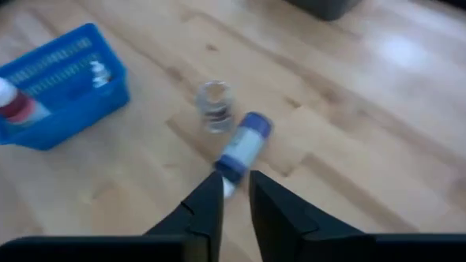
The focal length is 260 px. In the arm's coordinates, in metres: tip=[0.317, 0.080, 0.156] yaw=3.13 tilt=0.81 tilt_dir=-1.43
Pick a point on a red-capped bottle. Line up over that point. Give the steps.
Red-capped bottle: pixel (1, 99)
Going straight down, the gripper lands at: (253, 230)
Gap right in the image ≈ -0.234 m
Gap up in the image ≈ 0.111 m
Image right, in the arm's axes = (cos(yaw), sin(yaw)) = (cos(3.13), sin(3.13)) = (-1.000, 0.012)
Image up, in the arm's axes = (-sin(yaw), cos(yaw)) = (-0.012, -1.000)
Move = gap right × image right + gap up × image up = -0.234 × (-1.000, 0.012) + 0.111 × (-0.012, -1.000) = (0.233, -0.114) m
Goal = tip + move = (0.317, 0.080) + (0.233, -0.114) = (0.550, -0.034) m
Length of the move = √(0.233² + (-0.114)²) = 0.259 m
Already lined up (within 0.02 m)? 0.259 ≥ 0.02, so no
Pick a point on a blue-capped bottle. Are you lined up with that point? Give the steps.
Blue-capped bottle: pixel (237, 154)
Going straight down, the gripper lands at: (253, 230)
Gap right in the image ≈ -0.013 m
Gap up in the image ≈ 0.070 m
Image right, in the arm's axes = (cos(yaw), sin(yaw)) = (cos(3.13), sin(3.13)) = (-1.000, 0.012)
Image up, in the arm's axes = (-sin(yaw), cos(yaw)) = (-0.012, -1.000)
Move = gap right × image right + gap up × image up = -0.013 × (-1.000, 0.012) + 0.070 × (-0.012, -1.000) = (0.012, -0.070) m
Goal = tip + move = (0.317, 0.080) + (0.012, -0.070) = (0.329, 0.010) m
Length of the move = √(0.012² + (-0.070)²) = 0.071 m
Lined up (within 0.02 m)? 0.071 ≥ 0.02, so no
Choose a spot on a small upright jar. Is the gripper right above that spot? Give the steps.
Small upright jar: pixel (217, 106)
Going straight down, the gripper lands at: (253, 230)
Gap right in the image ≈ -0.030 m
Gap up in the image ≈ 0.117 m
Image right, in the arm's axes = (cos(yaw), sin(yaw)) = (cos(3.13), sin(3.13)) = (-1.000, 0.012)
Image up, in the arm's axes = (-sin(yaw), cos(yaw)) = (-0.012, -1.000)
Move = gap right × image right + gap up × image up = -0.030 × (-1.000, 0.012) + 0.117 × (-0.012, -1.000) = (0.029, -0.117) m
Goal = tip + move = (0.317, 0.080) + (0.029, -0.117) = (0.346, -0.037) m
Length of the move = √(0.029² + (-0.117)²) = 0.121 m
Lined up (within 0.02 m)? 0.121 ≥ 0.02, so no
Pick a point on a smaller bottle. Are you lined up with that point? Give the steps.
Smaller bottle: pixel (99, 75)
Going straight down, the gripper lands at: (253, 230)
Gap right in the image ≈ -0.179 m
Gap up in the image ≈ 0.178 m
Image right, in the arm's axes = (cos(yaw), sin(yaw)) = (cos(3.13), sin(3.13)) = (-1.000, 0.012)
Image up, in the arm's axes = (-sin(yaw), cos(yaw)) = (-0.012, -1.000)
Move = gap right × image right + gap up × image up = -0.179 × (-1.000, 0.012) + 0.178 × (-0.012, -1.000) = (0.177, -0.180) m
Goal = tip + move = (0.317, 0.080) + (0.177, -0.180) = (0.494, -0.100) m
Length of the move = √(0.177² + (-0.180)²) = 0.252 m
Lined up (within 0.02 m)? 0.252 ≥ 0.02, so no
